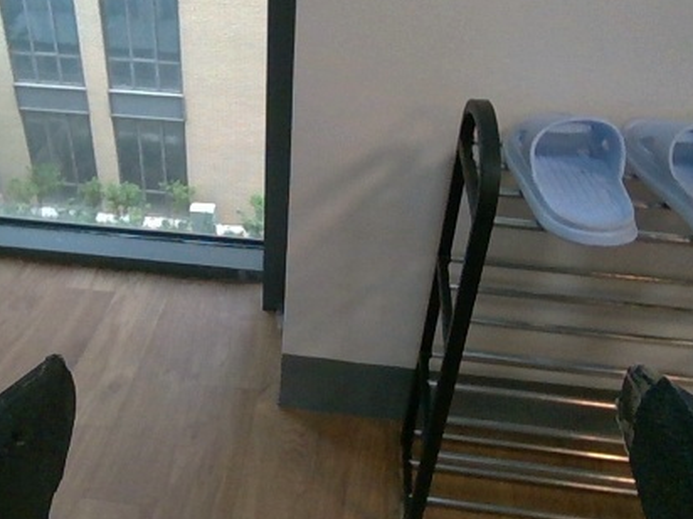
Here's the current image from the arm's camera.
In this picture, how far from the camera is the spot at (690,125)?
65.4 cm
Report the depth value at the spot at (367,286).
85.0 cm
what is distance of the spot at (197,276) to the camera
130.5 cm
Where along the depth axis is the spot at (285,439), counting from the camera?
99.4 cm
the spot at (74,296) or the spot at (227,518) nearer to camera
the spot at (227,518)
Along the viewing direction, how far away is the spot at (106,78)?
113.8 cm
